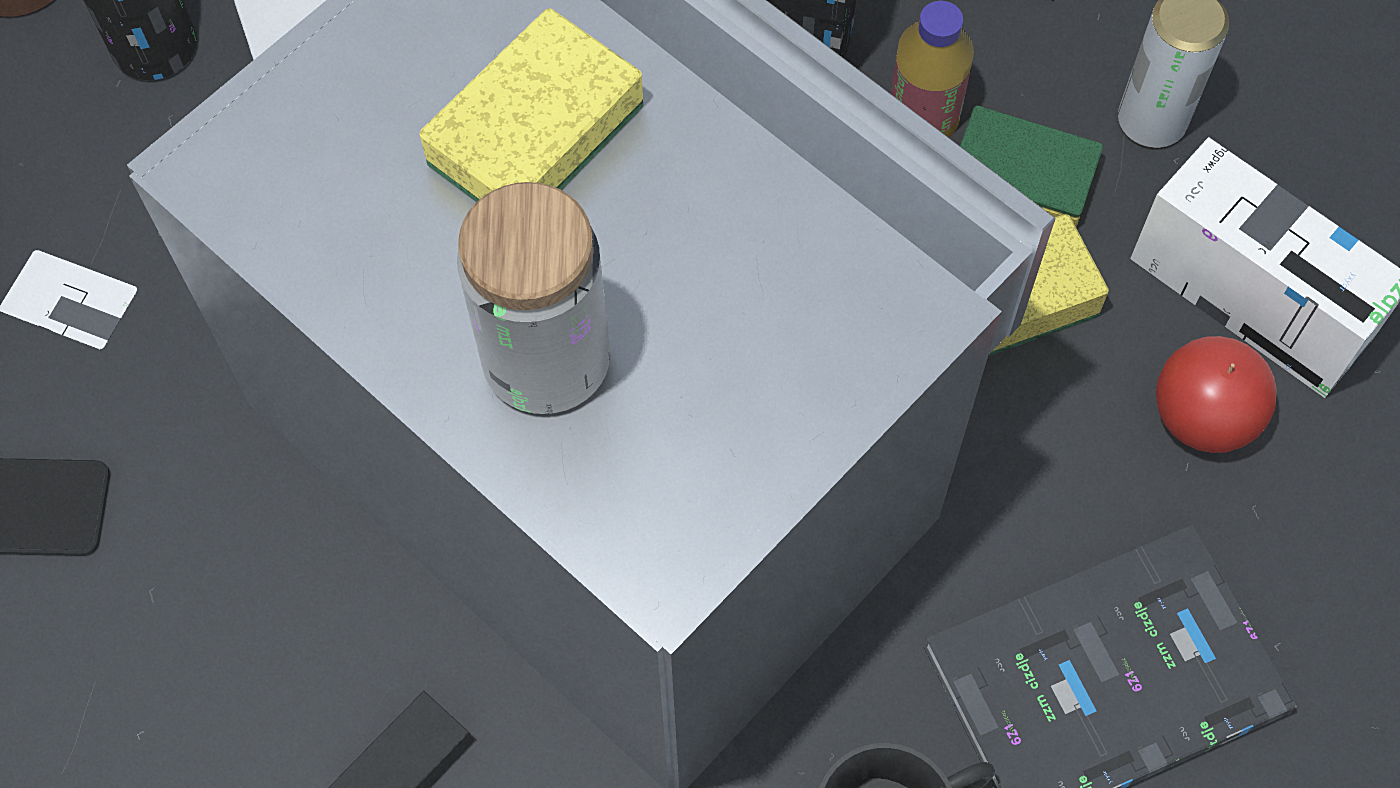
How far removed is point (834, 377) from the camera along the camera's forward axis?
1036 millimetres

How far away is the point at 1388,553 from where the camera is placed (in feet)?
4.35

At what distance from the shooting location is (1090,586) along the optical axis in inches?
51.10

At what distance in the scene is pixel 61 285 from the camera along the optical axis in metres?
1.42

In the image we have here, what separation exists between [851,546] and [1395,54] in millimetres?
657

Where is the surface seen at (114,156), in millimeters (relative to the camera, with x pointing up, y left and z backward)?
(178, 439, -1461)

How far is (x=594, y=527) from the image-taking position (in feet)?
3.29

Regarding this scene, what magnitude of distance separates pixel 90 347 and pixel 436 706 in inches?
14.98

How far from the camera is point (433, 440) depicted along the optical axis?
1022 mm

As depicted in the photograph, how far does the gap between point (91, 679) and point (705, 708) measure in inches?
17.23

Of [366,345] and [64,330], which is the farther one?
[64,330]

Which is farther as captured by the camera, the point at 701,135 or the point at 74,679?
the point at 74,679

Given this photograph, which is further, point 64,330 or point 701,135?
point 64,330

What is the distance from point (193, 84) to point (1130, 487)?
0.76 metres

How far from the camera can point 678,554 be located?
0.99 meters

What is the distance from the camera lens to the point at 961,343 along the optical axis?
104.4 centimetres

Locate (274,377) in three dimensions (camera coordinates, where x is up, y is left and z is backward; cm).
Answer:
(1.0, 26.6, -121.8)

